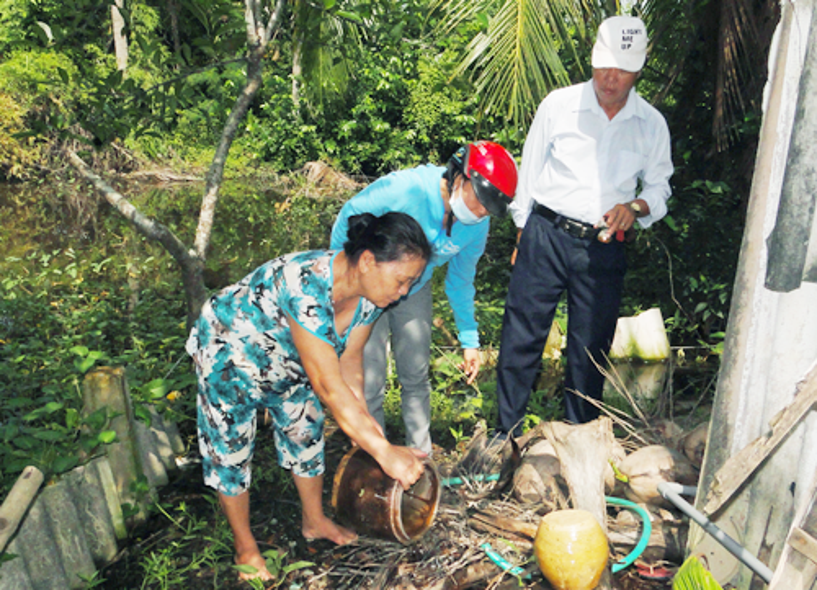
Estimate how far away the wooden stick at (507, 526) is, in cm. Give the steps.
Edge pixels: (468, 519), (536, 532)
Real span ≈ 29.0 cm
Apparent span = √((536 − 468)² + (532 − 519)²) = 69 px
Focal length ≈ 660 px
Distance = focal length × real span ÷ apparent span = 660 × 29.0 ÷ 69 = 277.4 cm
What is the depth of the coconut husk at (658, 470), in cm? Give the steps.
Edge pixels: (620, 471), (697, 472)
Real span ≈ 33.7 cm
Apparent span = √((697 − 620)² + (472 − 471)²) = 77 px
Distance = focal length × real span ÷ apparent span = 660 × 33.7 ÷ 77 = 288.9 cm
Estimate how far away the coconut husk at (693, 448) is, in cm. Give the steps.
Edge pixels: (707, 421), (697, 469)
Real span ≈ 21.9 cm
Apparent span = √((707 − 697)² + (469 − 421)²) = 49 px
Distance = focal length × real span ÷ apparent span = 660 × 21.9 ÷ 49 = 295.0 cm
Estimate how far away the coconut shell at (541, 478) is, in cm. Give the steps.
Edge pixels: (546, 439), (546, 506)
Real span ≈ 29.8 cm
Apparent span = 506 − 439 = 67 px
Distance = focal length × real span ÷ apparent span = 660 × 29.8 ÷ 67 = 293.6 cm
